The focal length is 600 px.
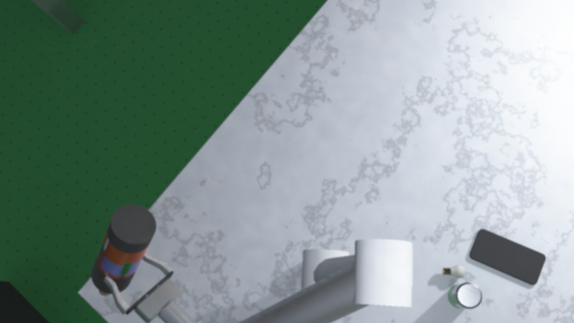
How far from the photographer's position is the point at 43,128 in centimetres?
247.8

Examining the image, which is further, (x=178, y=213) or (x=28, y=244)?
(x=28, y=244)

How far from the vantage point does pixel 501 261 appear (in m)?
1.35

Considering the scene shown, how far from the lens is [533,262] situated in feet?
4.39

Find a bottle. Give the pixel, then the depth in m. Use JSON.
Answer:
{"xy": [123, 247], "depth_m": 1.146}

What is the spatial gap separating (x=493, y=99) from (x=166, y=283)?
2.889 ft

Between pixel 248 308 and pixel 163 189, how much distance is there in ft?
3.44

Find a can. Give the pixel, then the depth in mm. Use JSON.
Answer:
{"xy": [465, 295], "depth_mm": 1221}

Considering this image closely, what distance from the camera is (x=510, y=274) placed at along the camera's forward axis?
133.8cm

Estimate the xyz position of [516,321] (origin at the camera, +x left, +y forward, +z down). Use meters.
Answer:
(-0.506, 1.321, 0.354)

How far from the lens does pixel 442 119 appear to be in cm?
144.9

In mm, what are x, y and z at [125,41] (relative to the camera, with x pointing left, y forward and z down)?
(686, 2524, -510)

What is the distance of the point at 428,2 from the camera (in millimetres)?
1525

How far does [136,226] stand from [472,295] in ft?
2.27

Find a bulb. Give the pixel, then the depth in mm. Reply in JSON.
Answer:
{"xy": [455, 271], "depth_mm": 1338}

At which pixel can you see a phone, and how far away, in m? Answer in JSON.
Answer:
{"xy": [508, 257], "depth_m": 1.347}

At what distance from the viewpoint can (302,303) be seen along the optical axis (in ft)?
3.51

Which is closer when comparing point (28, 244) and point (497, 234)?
point (497, 234)

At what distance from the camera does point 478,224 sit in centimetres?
138.0

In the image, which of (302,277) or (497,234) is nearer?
(302,277)

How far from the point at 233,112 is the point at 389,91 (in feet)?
1.30
